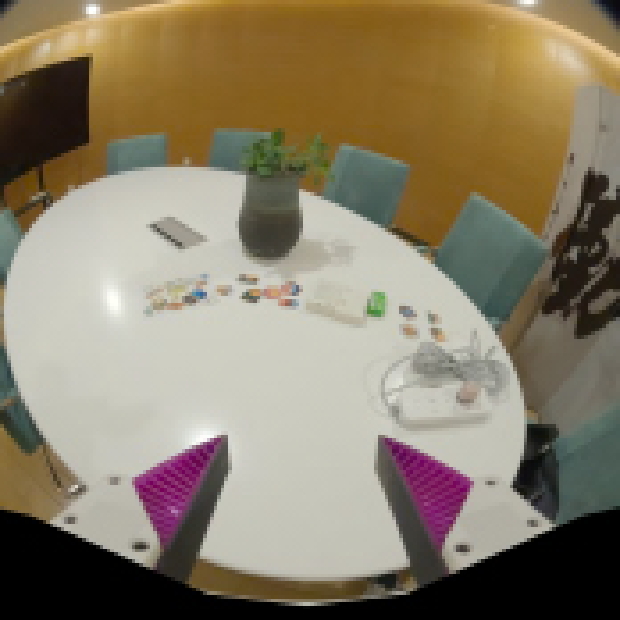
Comparing how far the spot at pixel (x=297, y=333) and the spot at pixel (x=440, y=276) are from the camera, the farther is the spot at pixel (x=440, y=276).
In this image, the dark vase at (x=272, y=212) is behind the large white oval table at (x=122, y=336) by roughly 0.196 m.
In this photo, of the orange wall at (x=336, y=69) and the spot at pixel (x=293, y=465), the more distant one is the orange wall at (x=336, y=69).
As the crow flies, the large white oval table at (x=122, y=336) to the dark vase at (x=272, y=212) is 0.524 m.
